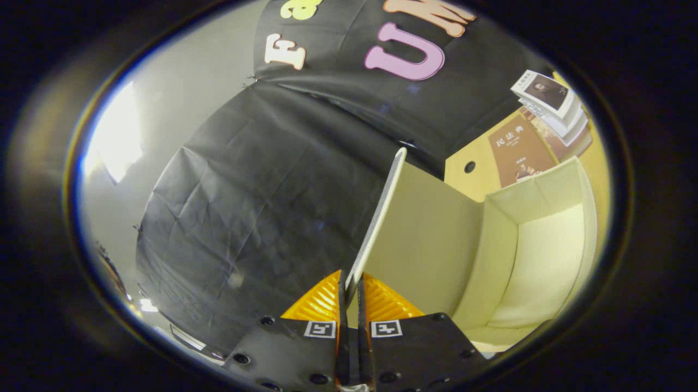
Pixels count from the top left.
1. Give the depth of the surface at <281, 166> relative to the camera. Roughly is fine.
77 cm.
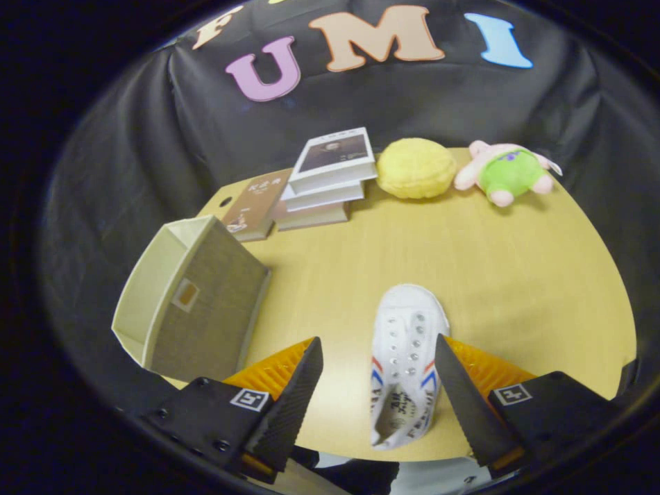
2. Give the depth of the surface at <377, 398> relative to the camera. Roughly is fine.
20 cm.
